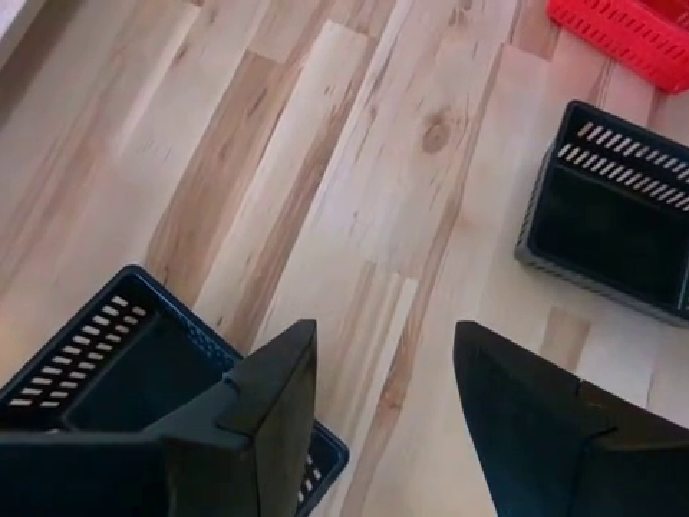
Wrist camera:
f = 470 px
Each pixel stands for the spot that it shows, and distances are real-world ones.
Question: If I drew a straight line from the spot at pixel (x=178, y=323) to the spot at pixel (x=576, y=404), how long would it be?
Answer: about 26.3 cm

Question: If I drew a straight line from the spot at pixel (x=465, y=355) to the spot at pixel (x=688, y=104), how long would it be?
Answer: about 41.0 cm

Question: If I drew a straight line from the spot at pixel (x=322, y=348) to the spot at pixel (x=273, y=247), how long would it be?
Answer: about 7.5 cm

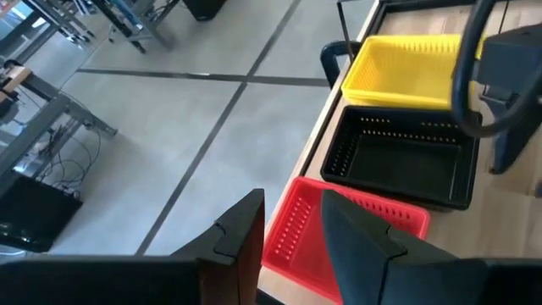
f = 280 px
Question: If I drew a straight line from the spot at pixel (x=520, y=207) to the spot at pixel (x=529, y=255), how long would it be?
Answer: about 5.6 cm

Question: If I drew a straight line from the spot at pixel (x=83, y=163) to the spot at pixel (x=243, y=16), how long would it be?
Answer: about 218.8 cm

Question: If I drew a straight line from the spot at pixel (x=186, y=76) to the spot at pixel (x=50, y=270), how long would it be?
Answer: about 291.5 cm

